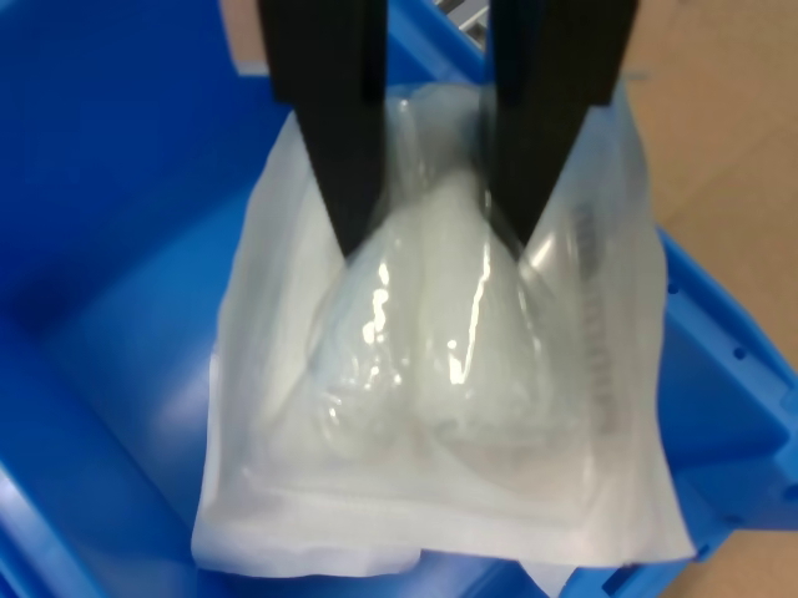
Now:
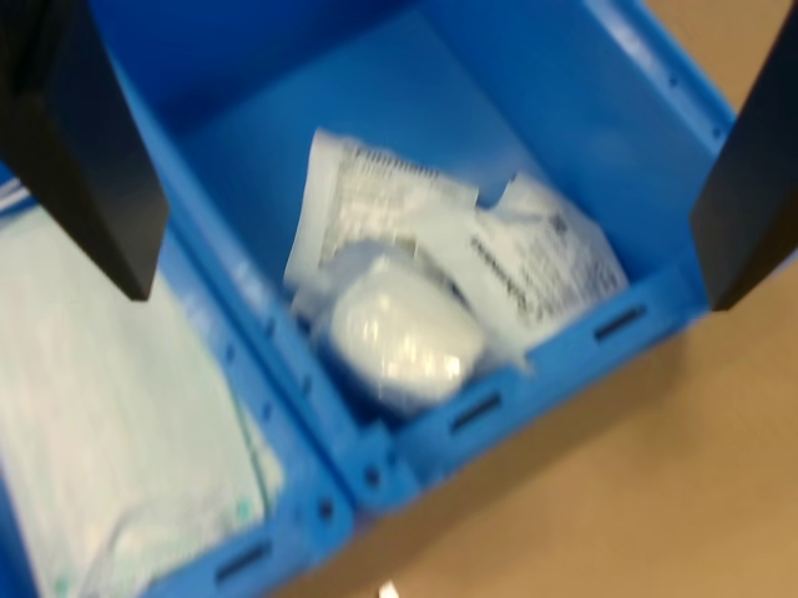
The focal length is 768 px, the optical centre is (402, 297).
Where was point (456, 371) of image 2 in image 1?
out of view
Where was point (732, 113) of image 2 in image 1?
[761, 337]
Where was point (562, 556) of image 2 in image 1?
out of view
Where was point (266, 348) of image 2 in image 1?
out of view
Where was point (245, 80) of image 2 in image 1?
[108, 263]
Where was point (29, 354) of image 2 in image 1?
out of view
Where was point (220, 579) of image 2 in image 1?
out of view
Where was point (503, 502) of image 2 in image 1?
out of view
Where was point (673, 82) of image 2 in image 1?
[676, 297]
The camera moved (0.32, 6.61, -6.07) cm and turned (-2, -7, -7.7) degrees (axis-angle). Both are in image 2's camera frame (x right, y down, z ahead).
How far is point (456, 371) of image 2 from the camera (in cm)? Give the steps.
Same point in image 1: out of view, so can't triangulate
Estimated depth ≈ 25.4 cm
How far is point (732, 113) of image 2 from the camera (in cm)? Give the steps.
Same point in image 1: (761, 337)
Lens distortion: small
Without the rotation = (761, 337) rotated by (2, 7, 7.7) degrees = (874, 369)
Shift in y = 369 - 113 = 256 px
Pixels from centre = 369 - 297 = 72 px
Depth = (focal length · move down - pixels from centre · move ahead) / shift = (768 · 6.61 - 72 · (-6.07)) / 256 = (5076.48 - (-437.04)) / 256 = 5513.52 / 256 = 21.5 cm
